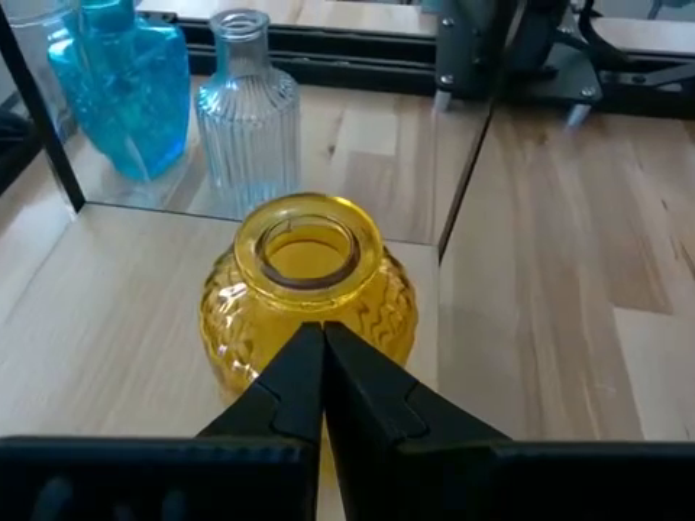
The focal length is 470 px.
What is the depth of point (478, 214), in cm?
31.6
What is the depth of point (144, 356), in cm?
20.5
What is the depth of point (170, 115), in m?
0.33
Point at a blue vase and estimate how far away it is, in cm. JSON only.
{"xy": [118, 55], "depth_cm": 27.7}
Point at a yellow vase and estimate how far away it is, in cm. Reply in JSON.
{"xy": [307, 268], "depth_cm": 12.8}
